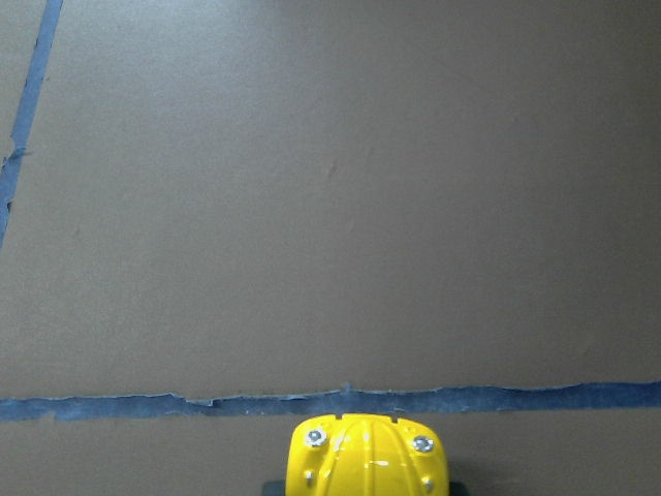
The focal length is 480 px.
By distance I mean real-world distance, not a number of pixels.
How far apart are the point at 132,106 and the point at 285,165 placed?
9.4 centimetres

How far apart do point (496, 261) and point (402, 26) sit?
0.470 ft

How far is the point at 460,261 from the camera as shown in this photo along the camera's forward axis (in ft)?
0.692

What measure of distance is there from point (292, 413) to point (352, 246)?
7.6 cm

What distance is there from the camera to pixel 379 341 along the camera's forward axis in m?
0.201

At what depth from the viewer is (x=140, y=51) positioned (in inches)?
10.73

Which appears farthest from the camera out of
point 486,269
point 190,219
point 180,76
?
point 180,76

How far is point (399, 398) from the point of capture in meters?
0.191

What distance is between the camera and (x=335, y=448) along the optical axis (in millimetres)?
140

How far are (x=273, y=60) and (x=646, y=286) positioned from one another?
0.693 feet

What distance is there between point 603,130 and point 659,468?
5.84 inches

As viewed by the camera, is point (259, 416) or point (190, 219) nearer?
point (259, 416)

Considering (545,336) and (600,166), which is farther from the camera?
(600,166)

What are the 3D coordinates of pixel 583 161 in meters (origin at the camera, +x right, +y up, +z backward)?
(0.118, 0.042, -0.224)

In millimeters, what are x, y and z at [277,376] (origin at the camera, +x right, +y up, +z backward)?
(-22, -52, -198)

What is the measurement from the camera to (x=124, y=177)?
0.792ft

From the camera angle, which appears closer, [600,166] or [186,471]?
[186,471]

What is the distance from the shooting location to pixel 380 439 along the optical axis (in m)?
0.141

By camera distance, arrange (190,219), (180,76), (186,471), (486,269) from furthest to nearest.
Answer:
(180,76), (190,219), (486,269), (186,471)

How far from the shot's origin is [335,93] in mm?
250

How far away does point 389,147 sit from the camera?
236 millimetres

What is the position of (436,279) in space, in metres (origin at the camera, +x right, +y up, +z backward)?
(0.046, -0.012, -0.209)

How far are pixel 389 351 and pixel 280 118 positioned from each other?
13.0cm
